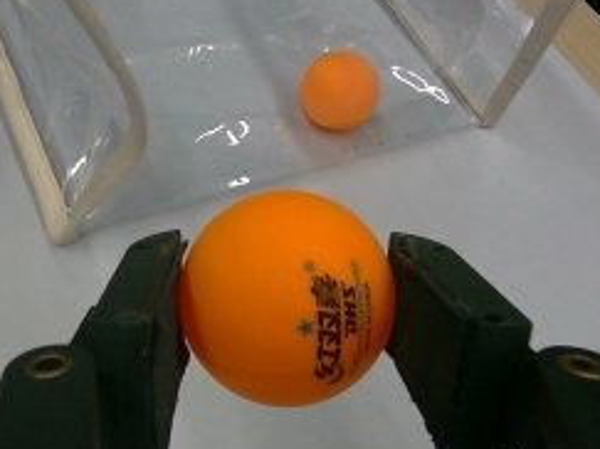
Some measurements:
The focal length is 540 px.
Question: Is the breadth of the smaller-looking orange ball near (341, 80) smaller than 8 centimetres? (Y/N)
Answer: Y

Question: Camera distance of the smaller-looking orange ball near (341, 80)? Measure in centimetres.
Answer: 26.4 centimetres

